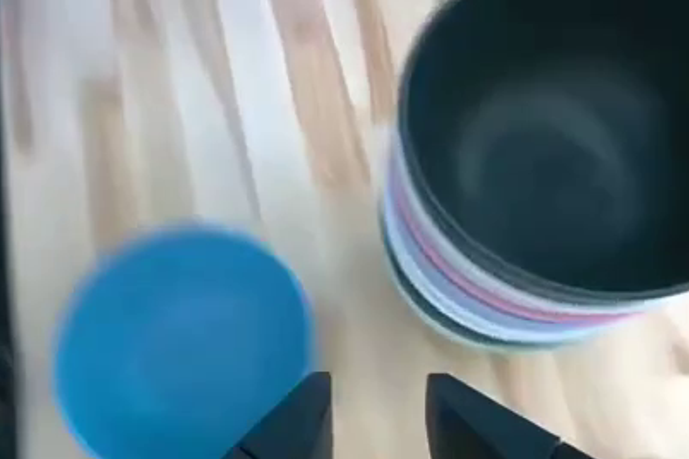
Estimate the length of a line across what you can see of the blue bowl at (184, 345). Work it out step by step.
Actual span ≈ 14.5 cm
Edge pixels: (78, 440), (270, 256)
Span in pixels = √((270 − 78)² + (440 − 256)²) = 266 px
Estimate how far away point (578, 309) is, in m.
0.222
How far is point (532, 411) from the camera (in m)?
0.363
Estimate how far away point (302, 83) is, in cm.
43.7
